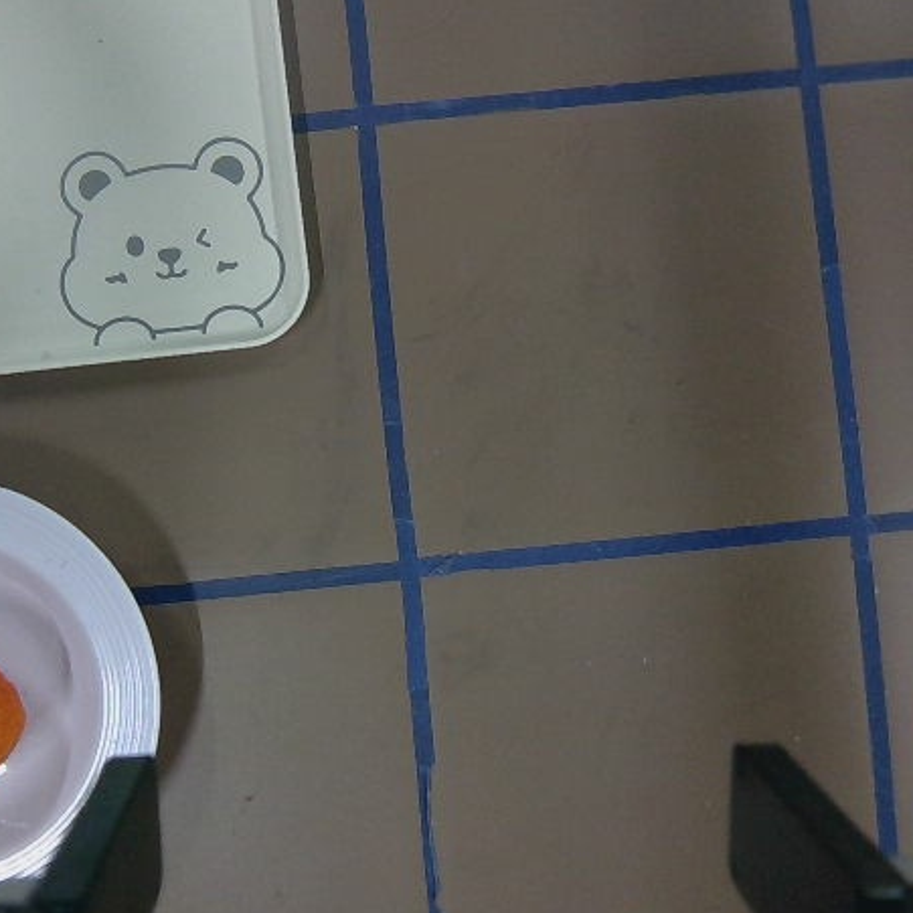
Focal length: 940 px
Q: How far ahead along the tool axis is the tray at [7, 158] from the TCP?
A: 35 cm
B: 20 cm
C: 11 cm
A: A
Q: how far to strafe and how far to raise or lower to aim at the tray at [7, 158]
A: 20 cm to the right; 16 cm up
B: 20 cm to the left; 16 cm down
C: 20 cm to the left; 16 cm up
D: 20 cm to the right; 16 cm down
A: C
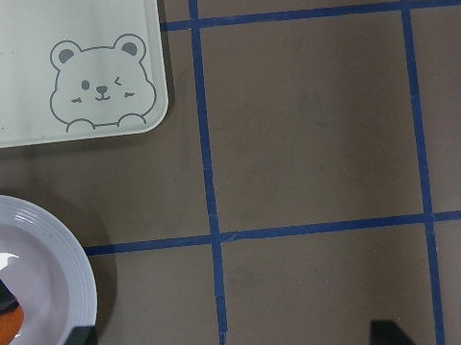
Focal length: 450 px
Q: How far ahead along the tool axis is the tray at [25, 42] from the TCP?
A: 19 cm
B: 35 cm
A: B
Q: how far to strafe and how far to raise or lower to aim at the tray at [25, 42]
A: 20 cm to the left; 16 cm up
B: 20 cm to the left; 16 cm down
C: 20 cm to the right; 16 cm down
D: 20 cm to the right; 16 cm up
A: A
